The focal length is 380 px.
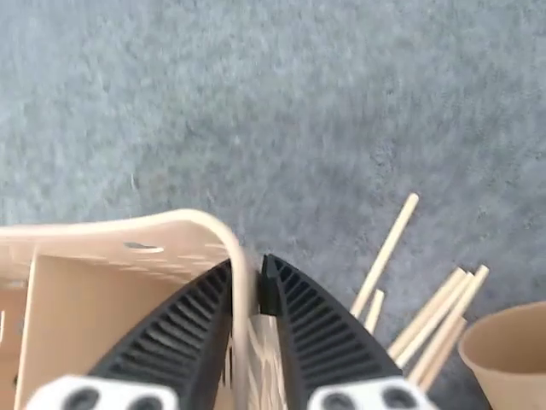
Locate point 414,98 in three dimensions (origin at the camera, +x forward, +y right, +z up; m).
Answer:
(0.244, 0.084, 0.067)

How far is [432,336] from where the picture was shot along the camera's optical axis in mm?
228

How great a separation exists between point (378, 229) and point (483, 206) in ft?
0.21

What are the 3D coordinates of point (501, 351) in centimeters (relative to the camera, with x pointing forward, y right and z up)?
(22.1, 12.6, -8.4)

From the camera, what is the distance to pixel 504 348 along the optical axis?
22.1cm

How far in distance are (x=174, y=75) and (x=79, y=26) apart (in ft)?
0.28

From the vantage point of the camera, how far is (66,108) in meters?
0.28

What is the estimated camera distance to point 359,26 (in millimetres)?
253

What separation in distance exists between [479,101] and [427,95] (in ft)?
0.10

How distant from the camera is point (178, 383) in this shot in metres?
0.08

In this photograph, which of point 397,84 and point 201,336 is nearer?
point 201,336

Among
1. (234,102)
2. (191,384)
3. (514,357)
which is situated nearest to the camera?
(191,384)

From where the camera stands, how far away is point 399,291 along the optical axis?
235 millimetres

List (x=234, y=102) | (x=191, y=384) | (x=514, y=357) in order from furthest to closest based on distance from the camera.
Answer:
1. (x=234, y=102)
2. (x=514, y=357)
3. (x=191, y=384)

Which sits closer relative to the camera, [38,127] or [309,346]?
[309,346]

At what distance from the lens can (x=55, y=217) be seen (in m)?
0.27

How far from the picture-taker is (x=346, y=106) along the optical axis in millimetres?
250

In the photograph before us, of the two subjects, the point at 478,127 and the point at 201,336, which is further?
the point at 478,127

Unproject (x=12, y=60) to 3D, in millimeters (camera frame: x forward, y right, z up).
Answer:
(290, -204, 110)

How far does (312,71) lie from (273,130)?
0.153 ft

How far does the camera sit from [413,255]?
0.24 m

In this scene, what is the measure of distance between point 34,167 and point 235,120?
152 mm

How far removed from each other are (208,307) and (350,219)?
15.3cm
